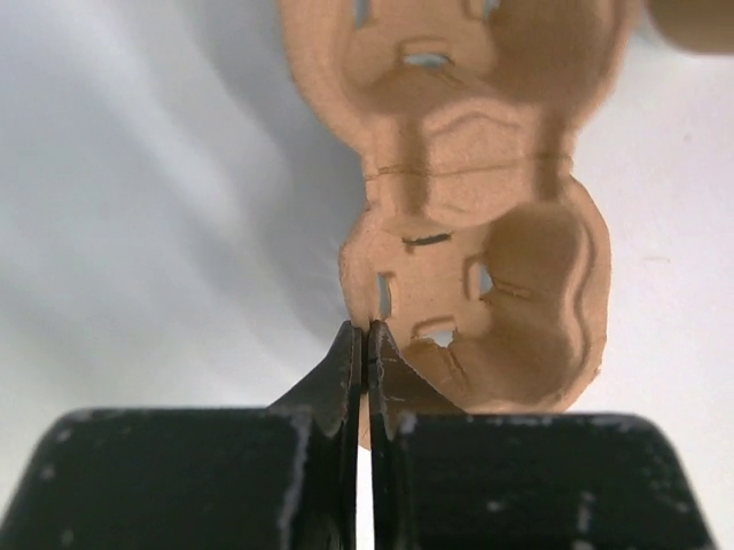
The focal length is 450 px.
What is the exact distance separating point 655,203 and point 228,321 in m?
0.189

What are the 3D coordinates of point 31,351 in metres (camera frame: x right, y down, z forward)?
(-0.133, 0.032, 0.173)

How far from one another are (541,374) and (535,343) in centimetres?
1.2

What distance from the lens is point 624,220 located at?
193mm

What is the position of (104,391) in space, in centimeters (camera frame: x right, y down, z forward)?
(-11.1, 5.1, 18.4)

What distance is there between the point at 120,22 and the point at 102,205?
0.060 meters

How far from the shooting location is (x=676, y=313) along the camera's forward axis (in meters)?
0.216

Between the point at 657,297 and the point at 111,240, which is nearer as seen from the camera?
the point at 111,240

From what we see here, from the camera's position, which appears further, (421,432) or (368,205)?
(368,205)

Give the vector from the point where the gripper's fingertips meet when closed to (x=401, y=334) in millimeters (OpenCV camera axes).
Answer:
(14, 7, 22)

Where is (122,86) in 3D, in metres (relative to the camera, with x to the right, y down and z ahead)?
(-0.082, -0.060, 0.146)

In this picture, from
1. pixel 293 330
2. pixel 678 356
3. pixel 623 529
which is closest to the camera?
pixel 623 529

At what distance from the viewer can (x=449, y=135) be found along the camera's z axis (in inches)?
4.96

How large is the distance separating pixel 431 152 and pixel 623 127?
0.335 feet

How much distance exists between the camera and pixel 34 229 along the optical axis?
6.22 inches

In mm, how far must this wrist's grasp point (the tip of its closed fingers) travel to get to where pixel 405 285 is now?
27

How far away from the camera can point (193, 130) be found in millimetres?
154

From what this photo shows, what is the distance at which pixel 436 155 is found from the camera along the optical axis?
0.414ft

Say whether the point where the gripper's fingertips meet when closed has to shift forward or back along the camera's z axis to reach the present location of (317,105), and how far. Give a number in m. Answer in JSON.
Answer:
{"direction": "back", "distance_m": 0.031}

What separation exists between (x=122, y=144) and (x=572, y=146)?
0.486 feet

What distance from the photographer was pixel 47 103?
14.5 centimetres

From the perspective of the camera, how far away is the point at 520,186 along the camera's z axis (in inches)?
5.52

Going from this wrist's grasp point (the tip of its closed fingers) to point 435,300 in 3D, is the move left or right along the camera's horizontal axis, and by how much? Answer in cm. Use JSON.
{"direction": "right", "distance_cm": 2.7}

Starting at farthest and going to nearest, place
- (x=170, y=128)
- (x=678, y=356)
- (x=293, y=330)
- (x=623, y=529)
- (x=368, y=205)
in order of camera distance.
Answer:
(x=678, y=356) → (x=293, y=330) → (x=170, y=128) → (x=368, y=205) → (x=623, y=529)

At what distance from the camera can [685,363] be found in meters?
0.229

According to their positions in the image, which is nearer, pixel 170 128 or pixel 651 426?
pixel 651 426

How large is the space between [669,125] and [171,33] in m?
0.191
